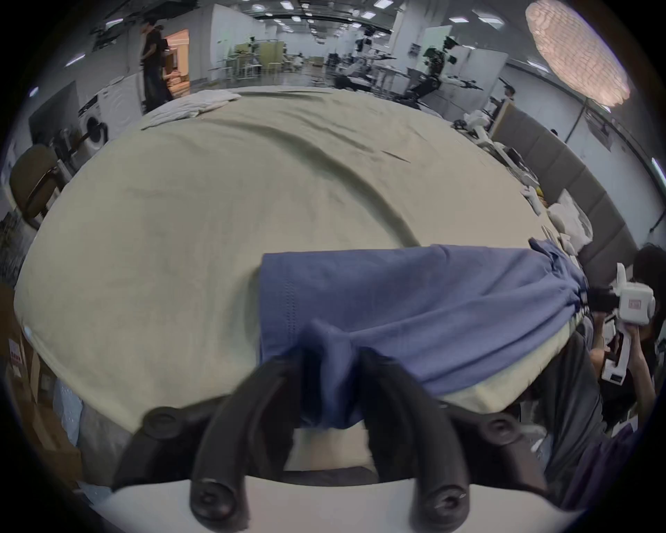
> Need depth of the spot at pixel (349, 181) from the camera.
The camera is 22.5 cm from the spot at pixel (349, 181).
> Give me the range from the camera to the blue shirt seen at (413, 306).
About 15.3 cm from the camera.
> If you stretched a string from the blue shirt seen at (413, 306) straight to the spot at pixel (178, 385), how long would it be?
19.0 cm
